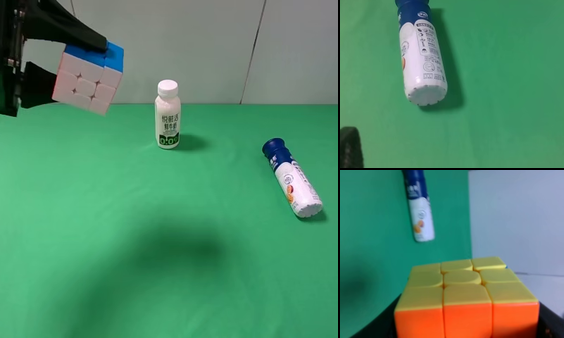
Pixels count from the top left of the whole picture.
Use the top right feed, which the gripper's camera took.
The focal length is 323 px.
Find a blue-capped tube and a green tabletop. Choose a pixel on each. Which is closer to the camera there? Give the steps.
Blue-capped tube: pixel (420, 58), depth ~ 38.4 cm
Green tabletop: pixel (544, 33), depth ~ 48.3 cm
Comparison: 38.4 < 48.3
Closer: blue-capped tube
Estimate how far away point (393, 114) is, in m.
0.399
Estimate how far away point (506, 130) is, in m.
0.388
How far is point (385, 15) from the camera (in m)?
0.499
